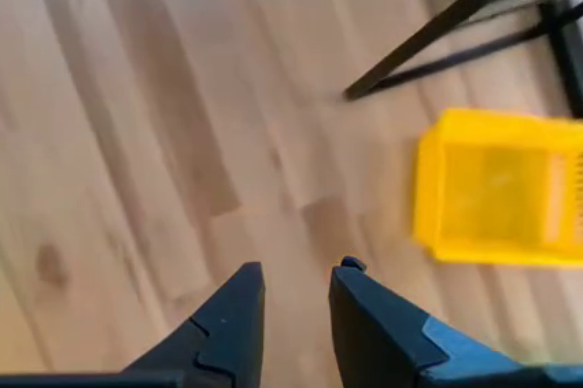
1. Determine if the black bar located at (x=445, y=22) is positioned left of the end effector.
no
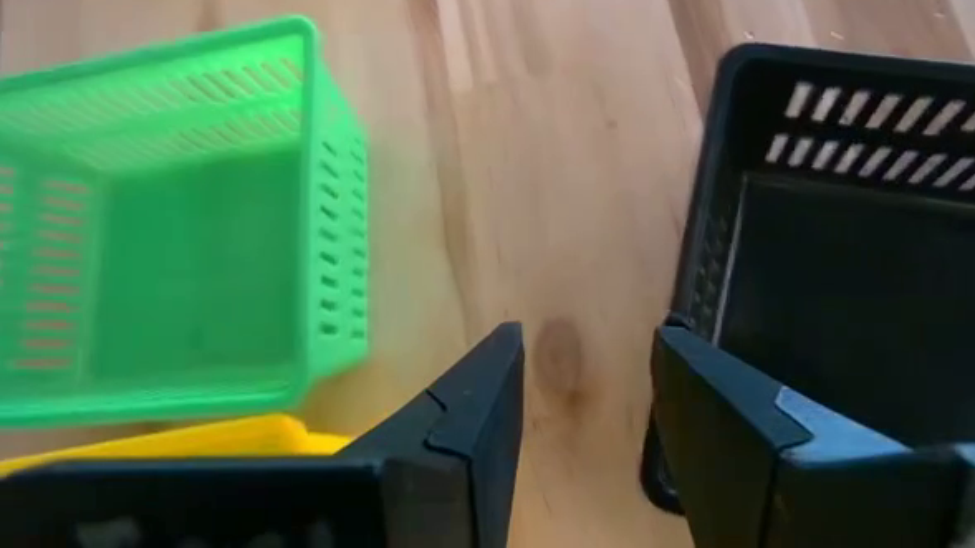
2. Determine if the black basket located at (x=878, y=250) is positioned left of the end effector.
no
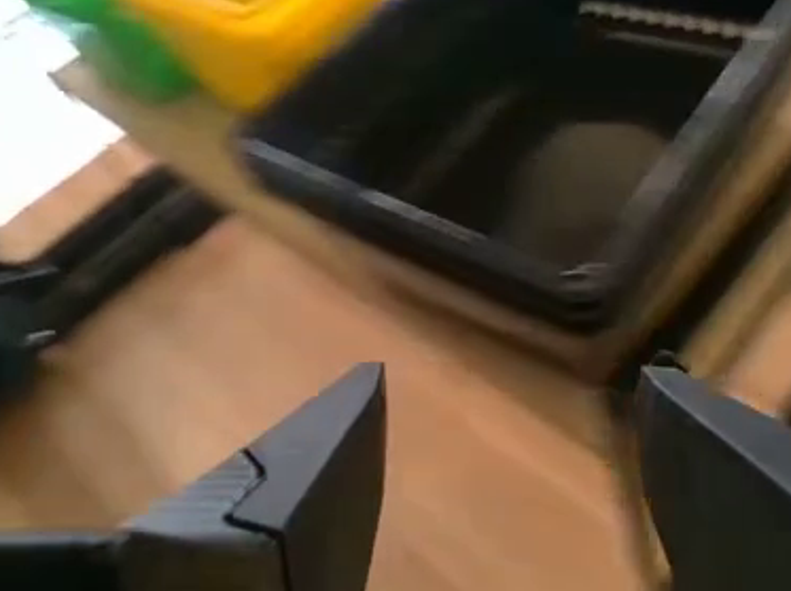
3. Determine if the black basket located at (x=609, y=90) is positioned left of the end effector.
no
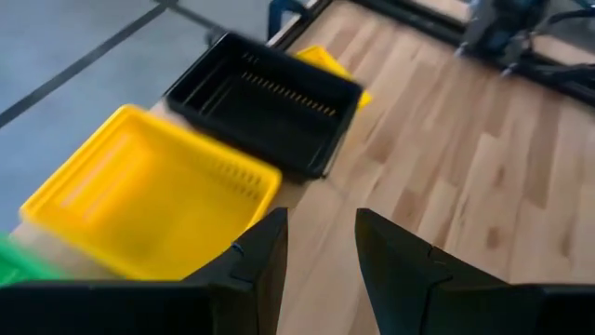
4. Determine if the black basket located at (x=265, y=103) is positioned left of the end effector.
yes
